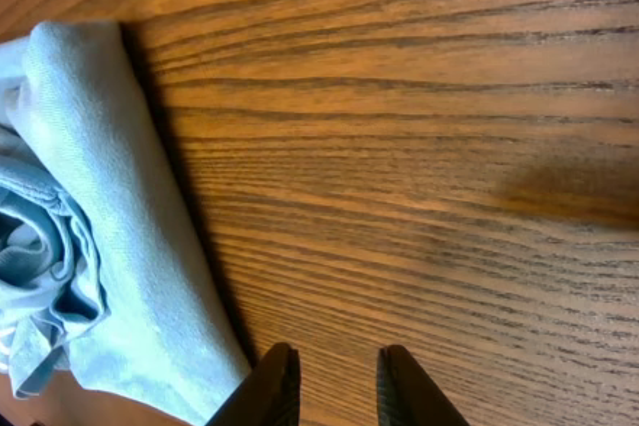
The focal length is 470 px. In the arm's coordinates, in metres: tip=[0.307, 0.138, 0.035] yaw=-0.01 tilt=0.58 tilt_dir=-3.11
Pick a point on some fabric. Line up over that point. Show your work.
Fabric: at (36, 228)
Going straight down, the gripper lands at: (428, 263)
Gap right in the picture ≈ -0.168 m
Gap up in the picture ≈ -0.029 m, ignoring height (the point only appears above the landing spot because of the viewpoint)
Picture right, in the arm's axes = (cos(yaw), sin(yaw)) = (cos(-0.01), sin(-0.01)) = (1.000, -0.010)
Picture up, in the arm's axes = (-sin(yaw), cos(yaw)) = (0.010, 1.000)
Move = gap right × picture right + gap up × picture up = -0.168 × (1.000, -0.010) + (-0.029) × (0.010, 1.000) = (-0.168, -0.027) m
Target = tip + move = (0.307, 0.138) + (-0.168, -0.027) = (0.139, 0.111) m
Length of the move = √((-0.168)² + (-0.027)²) = 0.170 m
Already lined up (within 0.02 m)? 0.170 ≥ 0.02, so no
